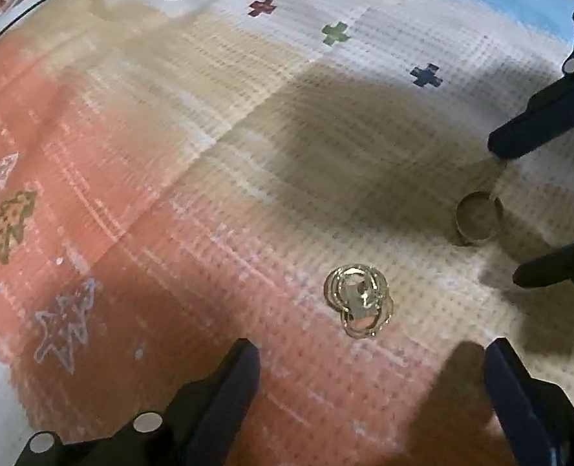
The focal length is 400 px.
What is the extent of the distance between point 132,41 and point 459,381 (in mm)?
269

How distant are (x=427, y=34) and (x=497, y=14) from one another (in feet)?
0.187

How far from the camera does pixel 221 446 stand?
82mm

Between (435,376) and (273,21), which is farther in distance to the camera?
(273,21)

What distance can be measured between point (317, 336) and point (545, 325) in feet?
0.253

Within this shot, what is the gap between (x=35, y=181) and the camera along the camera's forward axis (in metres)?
0.179

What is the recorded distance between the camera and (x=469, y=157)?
14.8 centimetres

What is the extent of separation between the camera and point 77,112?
20.2cm

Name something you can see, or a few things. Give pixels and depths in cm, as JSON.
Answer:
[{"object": "colourful striped cloth", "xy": [120, 222], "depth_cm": 15.9}]

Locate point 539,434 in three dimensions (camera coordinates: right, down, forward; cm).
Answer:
(5.0, 4.2, 6.2)

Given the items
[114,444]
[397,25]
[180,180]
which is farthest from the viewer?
[397,25]

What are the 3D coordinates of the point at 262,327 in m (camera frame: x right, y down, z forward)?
(-0.008, 0.030, 0.127)

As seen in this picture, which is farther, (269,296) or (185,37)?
(185,37)

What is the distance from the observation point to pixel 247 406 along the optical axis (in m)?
0.104

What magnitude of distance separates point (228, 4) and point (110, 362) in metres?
0.220

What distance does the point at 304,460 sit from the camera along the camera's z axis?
10.4 centimetres

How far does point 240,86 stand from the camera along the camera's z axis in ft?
0.614

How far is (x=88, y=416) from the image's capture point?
0.396ft
